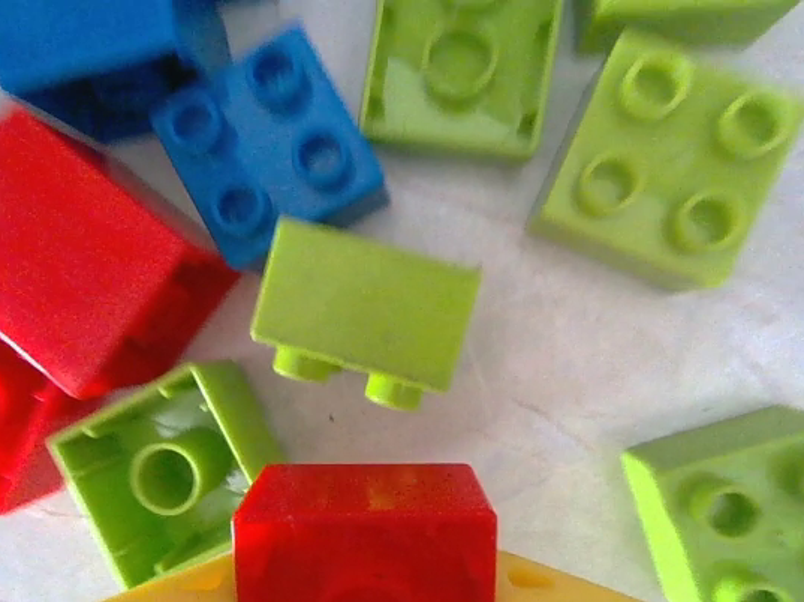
(1) If motion from the lime brick seen at <711, 30>'s position to the green brick seen at <345, 303>'s position continued one more equal step, would it end up to the right or left of the green brick seen at <345, 303>?
Solution: Left
(2) A speaker who always confuses left and right asks for 'the left one' of the green brick seen at <345, 303> and the lime brick seen at <711, 30> in this picture. Which do they actually want, the green brick seen at <345, 303> or the lime brick seen at <711, 30>?
Solution: The lime brick
